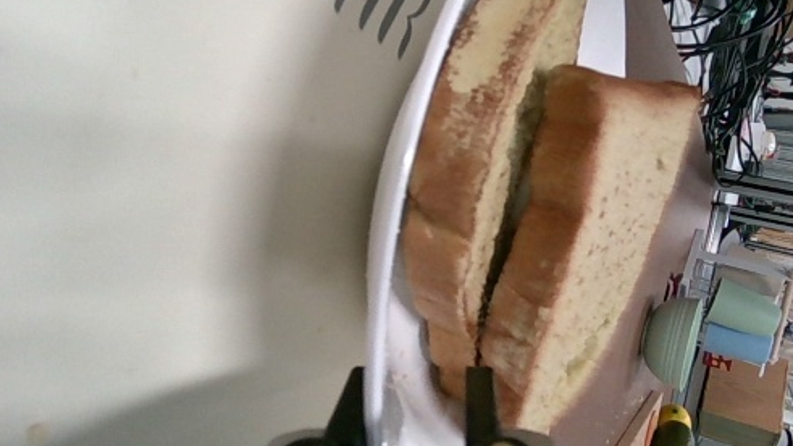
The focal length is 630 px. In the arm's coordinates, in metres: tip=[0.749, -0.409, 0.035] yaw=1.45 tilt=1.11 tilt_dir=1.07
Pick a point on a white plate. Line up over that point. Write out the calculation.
White plate: at (415, 427)
Spot straight below the gripper: (394, 392)
Error right in the image ≈ 0.004 m
Error up in the image ≈ -0.014 m
Image right, in the arm's axes = (cos(yaw), sin(yaw)) = (cos(1.45), sin(1.45)) = (0.121, 0.993)
Image up, in the arm's axes = (-sin(yaw), cos(yaw)) = (-0.993, 0.121)
Move = error right · image right + error up · image up = 0.004 · (0.121, 0.993) + (-0.014) · (-0.993, 0.121) = (0.014, 0.002) m
Goal = tip + move = (0.749, -0.409) + (0.014, 0.002) = (0.763, -0.407) m
Length of the move = √(0.014² + 0.002²) = 0.014 m
Already lined up (within 0.02 m)? 0.014 < 0.02, so yes
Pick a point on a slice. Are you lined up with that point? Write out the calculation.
Slice: at (524, 26)
Spot straight below the gripper: (394, 392)
Error right in the image ≈ 0.032 m
Error up in the image ≈ 0.094 m
Image right, in the arm's axes = (cos(yaw), sin(yaw)) = (cos(1.45), sin(1.45)) = (0.121, 0.993)
Image up, in the arm's axes = (-sin(yaw), cos(yaw)) = (-0.993, 0.121)
Move = error right · image right + error up · image up = 0.032 · (0.121, 0.993) + 0.094 · (-0.993, 0.121) = (-0.089, 0.043) m
Goal = tip + move = (0.749, -0.409) + (-0.089, 0.043) = (0.660, -0.366) m
Length of the move = √((-0.089)² + 0.043²) = 0.099 m
Lined up (within 0.02 m)? 0.099 ≥ 0.02, so no
